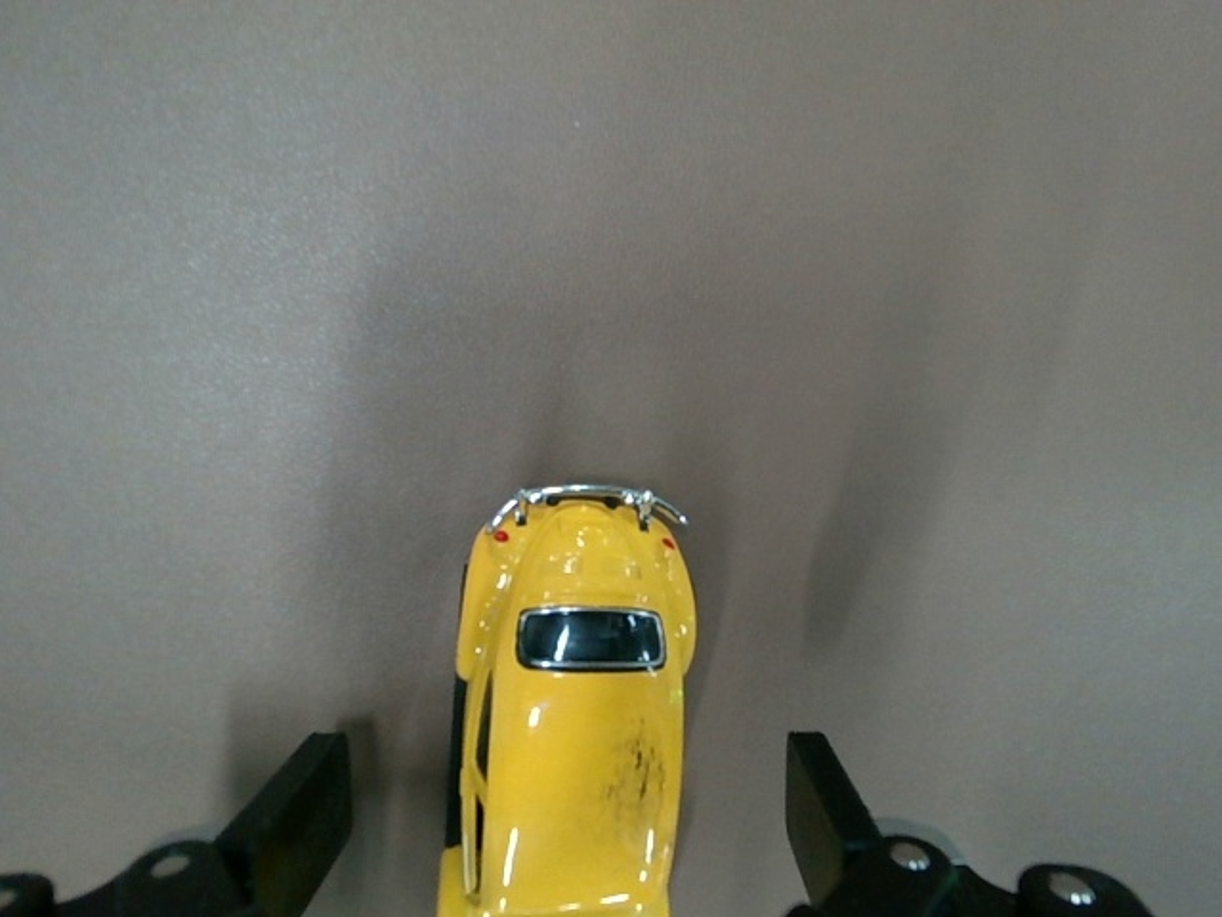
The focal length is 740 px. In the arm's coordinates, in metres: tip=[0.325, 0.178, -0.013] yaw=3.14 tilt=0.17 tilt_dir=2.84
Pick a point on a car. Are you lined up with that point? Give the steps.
Car: pixel (573, 728)
Where the gripper would land: (570, 746)
Error right in the image ≈ -0.003 m
Error up in the image ≈ 0.027 m
Image right, in the arm's axes = (cos(yaw), sin(yaw)) = (cos(3.14), sin(3.14)) = (-1.000, 0.002)
Image up, in the arm's axes = (-sin(yaw), cos(yaw)) = (-0.002, -1.000)
Move = error right * image right + error up * image up = -0.003 * (-1.000, 0.002) + 0.027 * (-0.002, -1.000) = (0.003, -0.027) m
Target = tip + move = (0.325, 0.178) + (0.003, -0.027) = (0.328, 0.151) m
Distance to move = sqrt(0.003^2 + (-0.027)^2) = 0.027 m
Lined up (within 0.02 m)? 0.027 >= 0.02, so no
